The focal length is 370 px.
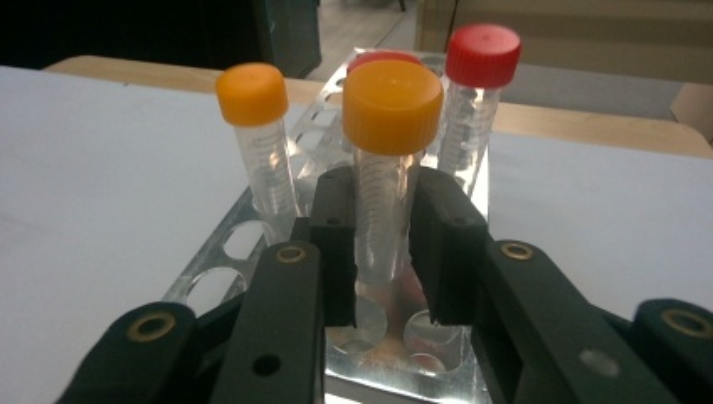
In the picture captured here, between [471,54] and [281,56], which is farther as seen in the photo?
[281,56]

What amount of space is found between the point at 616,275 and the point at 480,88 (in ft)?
0.558

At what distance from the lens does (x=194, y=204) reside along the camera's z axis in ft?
0.856

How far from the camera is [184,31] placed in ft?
4.034

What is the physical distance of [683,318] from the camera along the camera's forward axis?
0.059 meters

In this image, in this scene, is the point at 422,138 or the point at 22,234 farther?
the point at 22,234

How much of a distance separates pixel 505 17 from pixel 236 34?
96.1cm

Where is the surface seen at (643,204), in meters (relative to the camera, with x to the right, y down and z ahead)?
(0.201, 0.002, 0.254)

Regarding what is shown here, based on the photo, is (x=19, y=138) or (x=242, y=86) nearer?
(x=242, y=86)

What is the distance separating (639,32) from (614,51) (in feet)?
0.247

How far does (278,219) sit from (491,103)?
0.281ft

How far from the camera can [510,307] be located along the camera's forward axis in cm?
6.2

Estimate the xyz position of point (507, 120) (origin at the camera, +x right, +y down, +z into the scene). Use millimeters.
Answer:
(155, -84, 375)

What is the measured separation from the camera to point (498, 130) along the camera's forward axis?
0.360m

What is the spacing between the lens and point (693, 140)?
0.347 meters

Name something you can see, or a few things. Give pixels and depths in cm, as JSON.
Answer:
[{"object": "orange cap", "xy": [390, 111], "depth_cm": 6.6}]

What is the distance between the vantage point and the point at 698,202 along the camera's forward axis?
0.838 ft

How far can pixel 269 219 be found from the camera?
0.140 metres
